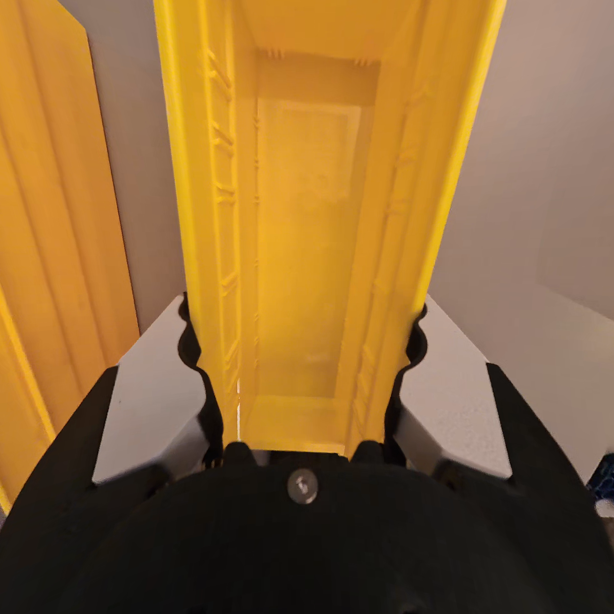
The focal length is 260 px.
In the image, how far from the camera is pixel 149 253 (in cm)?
20.3

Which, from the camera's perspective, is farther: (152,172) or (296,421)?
(296,421)

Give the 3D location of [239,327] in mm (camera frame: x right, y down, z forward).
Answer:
(-44, 13, 168)

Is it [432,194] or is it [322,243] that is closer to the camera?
[432,194]

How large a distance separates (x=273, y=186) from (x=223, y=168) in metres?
0.07

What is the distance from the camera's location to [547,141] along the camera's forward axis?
0.591ft

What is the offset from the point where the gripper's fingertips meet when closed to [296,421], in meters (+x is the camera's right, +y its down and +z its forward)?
(-0.007, 0.113, 0.073)

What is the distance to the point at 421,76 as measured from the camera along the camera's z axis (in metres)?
0.11

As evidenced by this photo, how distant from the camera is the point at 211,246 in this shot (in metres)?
0.12

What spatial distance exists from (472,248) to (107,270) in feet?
0.89

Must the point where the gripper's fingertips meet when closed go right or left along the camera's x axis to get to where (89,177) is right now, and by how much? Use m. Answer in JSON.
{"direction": "left", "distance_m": 0.131}

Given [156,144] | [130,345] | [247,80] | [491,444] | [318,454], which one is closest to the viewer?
[491,444]

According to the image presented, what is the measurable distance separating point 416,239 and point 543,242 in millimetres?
170

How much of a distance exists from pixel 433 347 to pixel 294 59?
18.5 centimetres

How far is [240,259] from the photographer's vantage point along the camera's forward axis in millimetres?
159

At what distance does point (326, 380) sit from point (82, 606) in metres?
0.21

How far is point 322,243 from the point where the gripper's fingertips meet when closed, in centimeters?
5.9

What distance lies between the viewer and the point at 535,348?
240 mm

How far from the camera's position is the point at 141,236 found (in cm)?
19.8

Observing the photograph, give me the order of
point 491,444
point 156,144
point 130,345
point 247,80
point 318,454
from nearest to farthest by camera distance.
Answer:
point 491,444, point 247,80, point 156,144, point 130,345, point 318,454

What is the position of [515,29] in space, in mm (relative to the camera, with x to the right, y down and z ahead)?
(128, -170, 158)

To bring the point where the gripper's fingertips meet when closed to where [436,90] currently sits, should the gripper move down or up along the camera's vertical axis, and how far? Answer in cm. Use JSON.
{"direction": "up", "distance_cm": 7.2}

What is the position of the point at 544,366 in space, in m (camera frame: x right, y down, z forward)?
(0.228, 0.058, 0.248)

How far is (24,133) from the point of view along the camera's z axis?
11.6 cm

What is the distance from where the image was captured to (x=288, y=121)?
16.8 cm

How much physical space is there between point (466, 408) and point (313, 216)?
0.16 metres

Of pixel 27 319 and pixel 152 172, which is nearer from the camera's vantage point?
pixel 27 319
